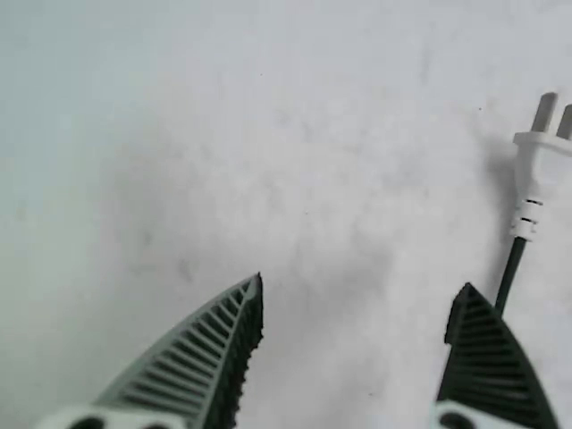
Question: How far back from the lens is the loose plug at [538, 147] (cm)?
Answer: 16.1 centimetres

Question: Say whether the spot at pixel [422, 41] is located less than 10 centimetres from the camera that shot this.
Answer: No

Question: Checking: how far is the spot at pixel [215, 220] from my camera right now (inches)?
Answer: 7.3 inches

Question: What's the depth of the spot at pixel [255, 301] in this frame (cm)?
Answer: 11.1 centimetres

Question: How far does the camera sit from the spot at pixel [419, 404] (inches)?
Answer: 5.8 inches

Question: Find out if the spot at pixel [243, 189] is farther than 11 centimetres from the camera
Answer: Yes

